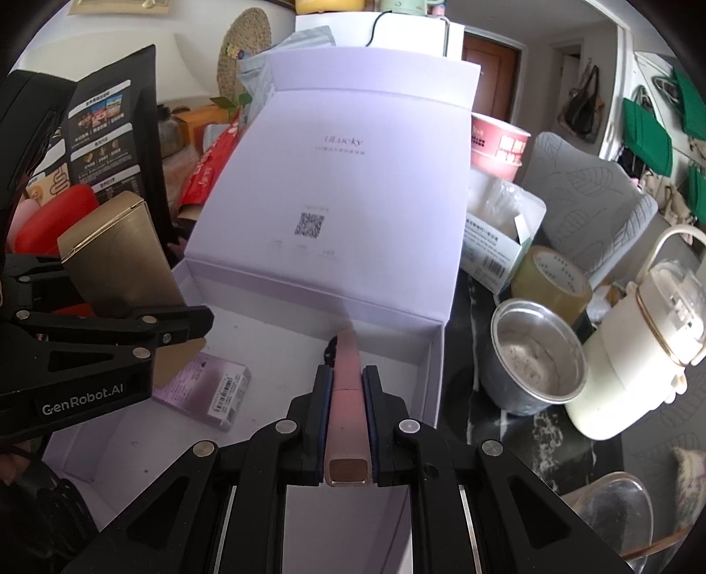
Query: is point (207,110) nearer to camera compared to point (484,327)
Result: nope
Query: is point (484,374) nearer to camera compared to point (504,160)
Result: yep
Query: Point (203,239) — depth? Use cm. Reply in plain English.
Result: Estimated at 20.7 cm.
Query: What's the range from the camera to point (259,199)? Use cm. Reply in plain English.
Result: Roughly 20.6 cm from the viewpoint.
Query: What's the depth to point (406,246)? Use cm. Reply in plain English.
Result: Close to 18.3 cm.
